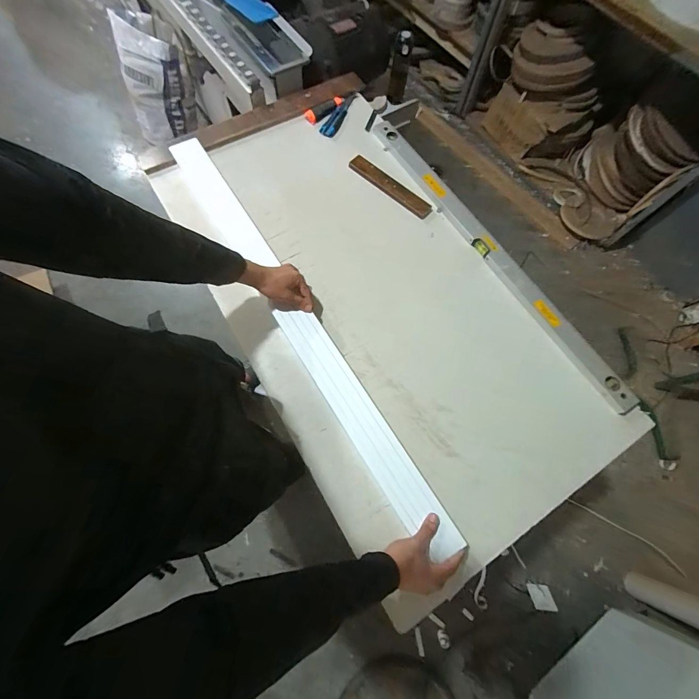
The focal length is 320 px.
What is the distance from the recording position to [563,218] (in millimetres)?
1805

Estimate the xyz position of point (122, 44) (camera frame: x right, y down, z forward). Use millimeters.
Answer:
(-1038, -1390, 1472)

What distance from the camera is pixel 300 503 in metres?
1.37

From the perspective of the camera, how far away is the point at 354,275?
828mm

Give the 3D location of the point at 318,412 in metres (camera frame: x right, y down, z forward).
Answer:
(-0.065, 0.131, 0.676)

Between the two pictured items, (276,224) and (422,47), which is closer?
(276,224)

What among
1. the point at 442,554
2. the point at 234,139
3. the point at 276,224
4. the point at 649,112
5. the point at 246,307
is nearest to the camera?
the point at 442,554

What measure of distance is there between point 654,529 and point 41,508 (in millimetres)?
1977

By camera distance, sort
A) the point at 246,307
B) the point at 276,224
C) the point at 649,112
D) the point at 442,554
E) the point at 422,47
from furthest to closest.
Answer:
1. the point at 422,47
2. the point at 649,112
3. the point at 276,224
4. the point at 246,307
5. the point at 442,554

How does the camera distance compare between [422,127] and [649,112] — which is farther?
[422,127]

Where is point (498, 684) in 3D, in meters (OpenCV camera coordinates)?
(0.513, 1.154, 1.110)

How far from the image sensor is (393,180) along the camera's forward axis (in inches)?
34.70

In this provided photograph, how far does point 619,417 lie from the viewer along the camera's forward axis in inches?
27.38

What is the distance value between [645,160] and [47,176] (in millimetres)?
2311

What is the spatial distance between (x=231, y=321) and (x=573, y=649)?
4.876ft

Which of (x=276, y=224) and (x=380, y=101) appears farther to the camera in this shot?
(x=380, y=101)

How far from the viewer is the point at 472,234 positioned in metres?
0.83

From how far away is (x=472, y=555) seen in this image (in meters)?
0.61

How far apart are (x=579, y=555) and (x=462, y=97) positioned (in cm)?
255.8

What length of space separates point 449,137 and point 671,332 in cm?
168.6

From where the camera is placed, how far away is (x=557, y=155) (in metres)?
1.86

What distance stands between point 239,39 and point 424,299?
3.320 ft

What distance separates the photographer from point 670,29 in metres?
1.27
